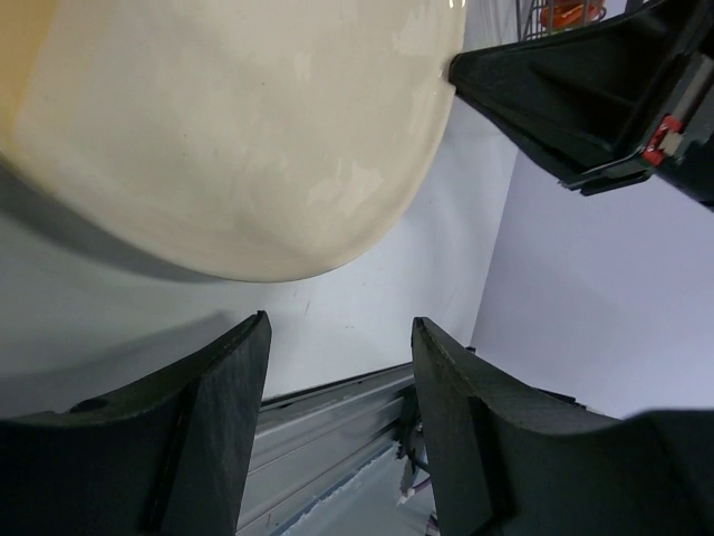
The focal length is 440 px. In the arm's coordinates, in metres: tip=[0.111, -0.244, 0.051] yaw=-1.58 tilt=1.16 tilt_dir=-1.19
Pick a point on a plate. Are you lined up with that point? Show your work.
Plate: at (249, 140)
Going straight down, the gripper lands at: (239, 292)
Gap right in the image ~ -0.003 m
Gap up in the image ~ 0.060 m
Image right, in the arm's axes = (cos(yaw), sin(yaw)) = (cos(-1.58), sin(-1.58)) = (-0.009, -1.000)
Image up, in the arm's axes = (-sin(yaw), cos(yaw)) = (1.000, -0.009)
Move = gap right * image right + gap up * image up = -0.003 * (-0.009, -1.000) + 0.060 * (1.000, -0.009) = (0.060, 0.002) m
Target = tip + move = (0.111, -0.244) + (0.060, 0.002) = (0.171, -0.242) m
Length of the move = sqrt(0.060**2 + 0.002**2) = 0.060 m
Lined up (within 0.02 m)? 0.060 >= 0.02, so no
